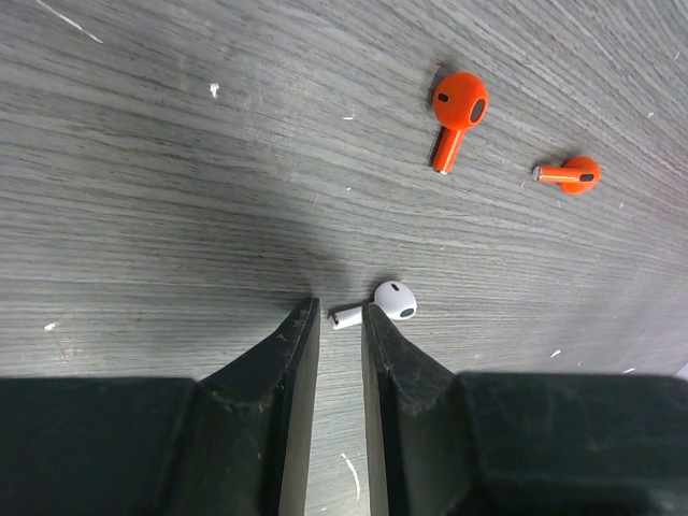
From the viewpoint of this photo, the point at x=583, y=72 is one hundred fifty-one millimetres away.
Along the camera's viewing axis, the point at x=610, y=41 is one hundred forty-nine millimetres out.
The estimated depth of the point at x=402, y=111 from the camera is one hundred twenty-three millimetres.
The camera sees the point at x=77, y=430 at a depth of thirty-two millimetres.
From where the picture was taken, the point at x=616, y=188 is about two hundred fourteen millimetres away.
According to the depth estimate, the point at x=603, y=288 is two hundred eighty-five millimetres from the camera.
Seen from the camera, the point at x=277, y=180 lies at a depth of one hundred fifteen millimetres.
